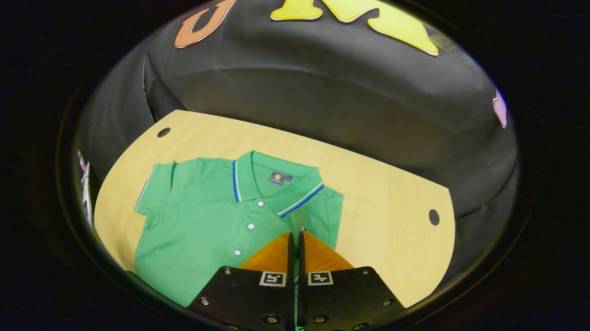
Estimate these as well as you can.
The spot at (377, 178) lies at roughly 31 cm from the camera.
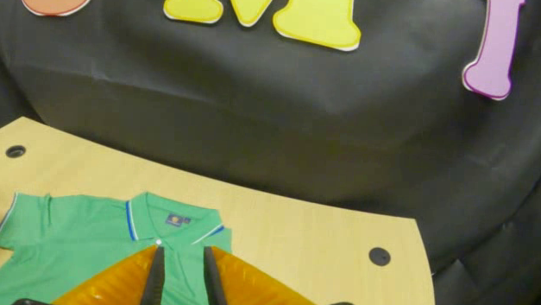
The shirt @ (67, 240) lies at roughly 33 cm from the camera.
